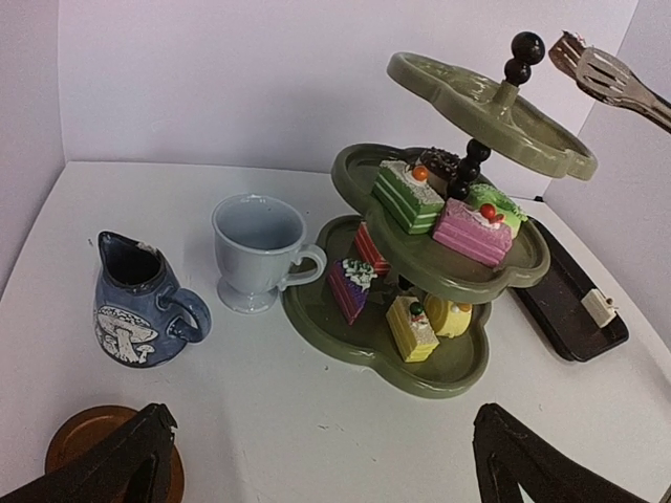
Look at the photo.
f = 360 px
If columns are counted from the image's left edge, is the white cup at [255, 252]'s column number minus the small blue cup at [136, 299]'s negative or positive? positive
Between the claim that the white cup at [255, 252] is further left than the small blue cup at [136, 299] and the claim that the small blue cup at [136, 299] is further left than the white cup at [255, 252], which is correct, the second claim or the first claim? the second claim
